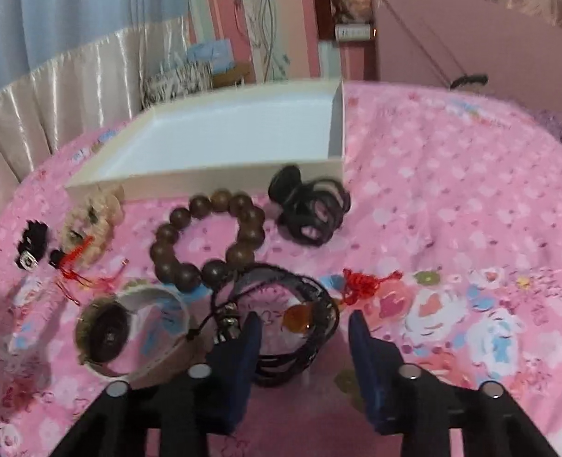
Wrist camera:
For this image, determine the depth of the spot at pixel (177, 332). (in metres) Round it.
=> Approximately 0.15 metres.
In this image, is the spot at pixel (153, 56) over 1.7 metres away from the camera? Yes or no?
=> No.
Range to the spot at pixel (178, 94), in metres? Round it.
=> Approximately 0.81 metres.
